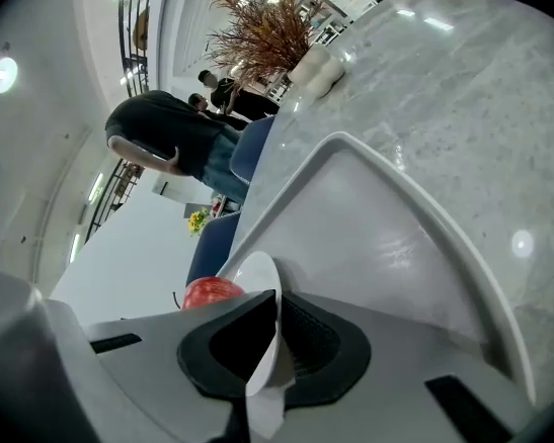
point x=185, y=268 camera depth	90.6 inches
range to the tray @ x=389, y=229	3.1 inches
measured distance point x=333, y=227 to the tray @ x=389, y=229	1.7 inches
distance camera to point x=260, y=130	22.3 inches
farther of point x=393, y=314 and point x=333, y=227	point x=333, y=227
